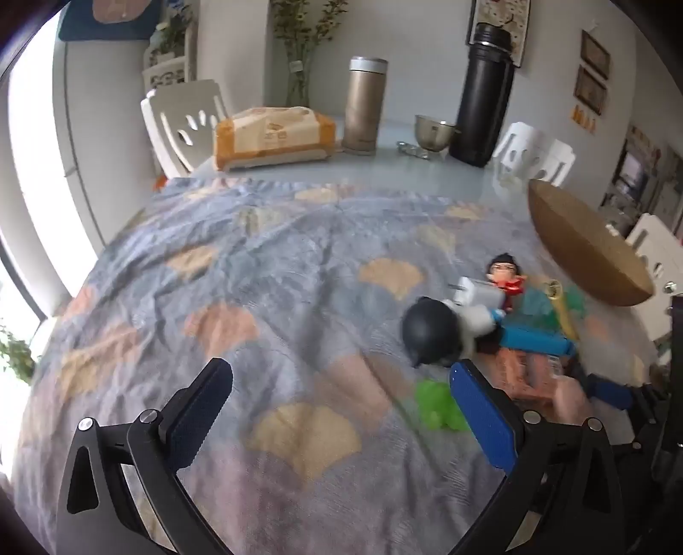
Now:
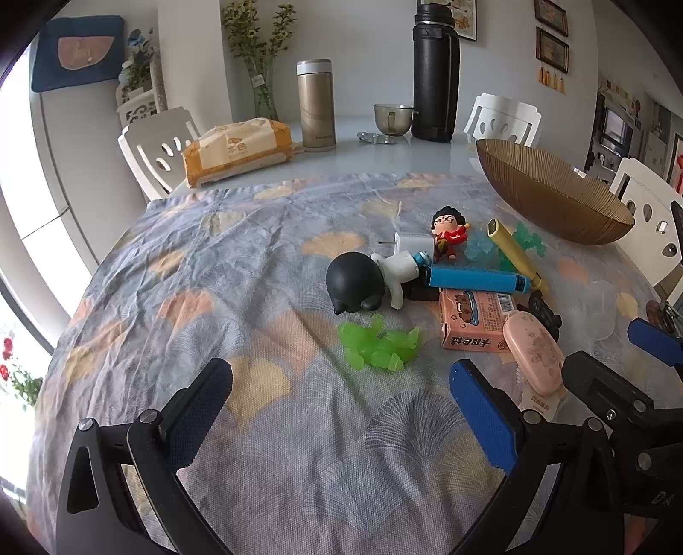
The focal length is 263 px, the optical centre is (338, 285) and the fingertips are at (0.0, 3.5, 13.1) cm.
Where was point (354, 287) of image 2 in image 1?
[436, 342]
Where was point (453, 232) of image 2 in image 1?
[512, 283]
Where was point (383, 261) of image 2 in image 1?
[458, 311]
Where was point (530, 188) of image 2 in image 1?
[574, 243]
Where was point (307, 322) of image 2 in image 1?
[375, 369]
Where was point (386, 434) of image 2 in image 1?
[452, 490]
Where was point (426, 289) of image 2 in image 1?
[493, 346]
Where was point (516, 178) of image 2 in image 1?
[563, 230]
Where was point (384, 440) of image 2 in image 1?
[450, 495]
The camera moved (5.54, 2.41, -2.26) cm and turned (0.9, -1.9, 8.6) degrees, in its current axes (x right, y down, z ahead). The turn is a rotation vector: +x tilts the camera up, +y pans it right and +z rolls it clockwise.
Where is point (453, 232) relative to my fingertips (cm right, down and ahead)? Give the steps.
In image 1: (512, 283)
Lens distortion: too large to triangulate
Estimated depth ~ 21.1 cm
Right of the camera ~ 10.1 cm
Down from the camera ~ -4.6 cm
Offset = (right, down, depth) - fingertips = (10.1, -4.6, 21.1) - (0.0, 3.5, 13.1) = (10.1, -8.1, 8.0) cm
Between the fingers? no
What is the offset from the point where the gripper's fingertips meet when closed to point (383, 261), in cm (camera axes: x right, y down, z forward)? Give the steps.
In image 1: (458, 311)
Lens distortion: too large to triangulate
Estimated depth ~ 17.3 cm
Right of the camera = (x - centre x) * depth / focal length = (383 - 338) * 17.3 / 263 = 3.0 cm
Down from the camera = (y - centre y) * depth / focal length = (261 - 285) * 17.3 / 263 = -1.6 cm
Offset = (right, down, depth) - fingertips = (3.0, -1.6, 17.3) - (0.0, 3.5, 13.1) = (3.0, -5.1, 4.2) cm
Between the fingers? no
